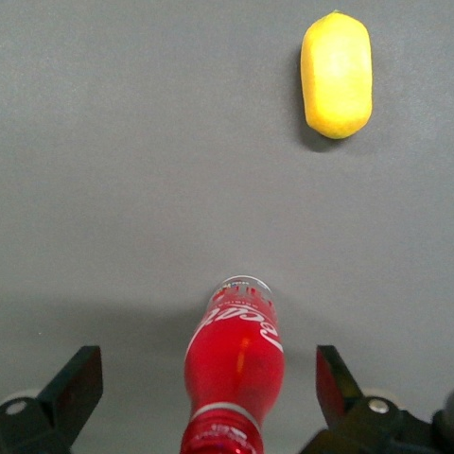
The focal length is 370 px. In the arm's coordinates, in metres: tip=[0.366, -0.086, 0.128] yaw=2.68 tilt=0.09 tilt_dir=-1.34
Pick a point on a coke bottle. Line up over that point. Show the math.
Coke bottle: pixel (236, 369)
Spot straight below the gripper: (209, 337)
Offset right in the picture ≈ 0.013 m
Offset up in the picture ≈ -0.007 m
Picture right, in the arm's axes = (cos(yaw), sin(yaw)) = (cos(2.68), sin(2.68)) = (-0.895, 0.445)
Picture up, in the arm's axes = (-sin(yaw), cos(yaw)) = (-0.445, -0.895)
Move = offset right × picture right + offset up × picture up = 0.013 × (-0.895, 0.445) + (-0.007) × (-0.445, -0.895) = (-0.009, 0.012) m
Target = tip + move = (0.366, -0.086) + (-0.009, 0.012) = (0.357, -0.074) m
Length of the move = √((-0.009)² + 0.012²) = 0.015 m
Lined up to begin with (within 0.02 m)? 0.015 < 0.02, so yes
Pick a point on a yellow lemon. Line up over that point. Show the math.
Yellow lemon: pixel (337, 75)
Spot straight below the gripper: (209, 337)
Offset right in the picture ≈ 0.078 m
Offset up in the picture ≈ 0.146 m
Picture right, in the arm's axes = (cos(yaw), sin(yaw)) = (cos(2.68), sin(2.68)) = (-0.895, 0.445)
Picture up, in the arm's axes = (-sin(yaw), cos(yaw)) = (-0.445, -0.895)
Move = offset right × picture right + offset up × picture up = 0.078 × (-0.895, 0.445) + 0.146 × (-0.445, -0.895) = (-0.135, -0.096) m
Target = tip + move = (0.366, -0.086) + (-0.135, -0.096) = (0.231, -0.182) m
Length of the move = √((-0.135)² + (-0.096)²) = 0.166 m
Lined up to begin with (within 0.02 m)? 0.166 ≥ 0.02, so no
